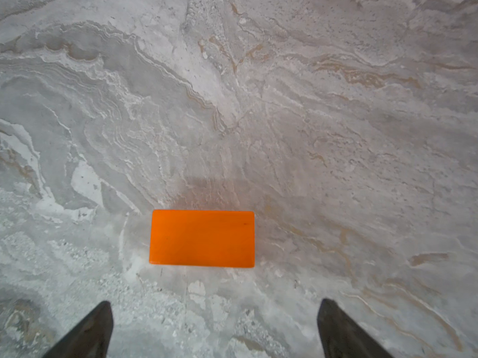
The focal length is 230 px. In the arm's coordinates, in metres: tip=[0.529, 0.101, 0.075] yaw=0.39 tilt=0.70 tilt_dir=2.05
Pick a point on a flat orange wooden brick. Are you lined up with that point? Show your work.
Flat orange wooden brick: at (202, 239)
Going straight down, the gripper lands at: (225, 287)
Gap right in the image ≈ -0.011 m
Gap up in the image ≈ 0.028 m
Image right, in the arm's axes = (cos(yaw), sin(yaw)) = (cos(0.39), sin(0.39)) = (0.925, 0.380)
Image up, in the arm's axes = (-sin(yaw), cos(yaw)) = (-0.380, 0.925)
Move = gap right * image right + gap up * image up = -0.011 * (0.925, 0.380) + 0.028 * (-0.380, 0.925) = (-0.021, 0.022) m
Target = tip + move = (0.529, 0.101) + (-0.021, 0.022) = (0.508, 0.123) m
Distance to move = sqrt((-0.021)^2 + 0.022^2) = 0.030 m
Lined up (within 0.02 m)? 0.030 >= 0.02, so no
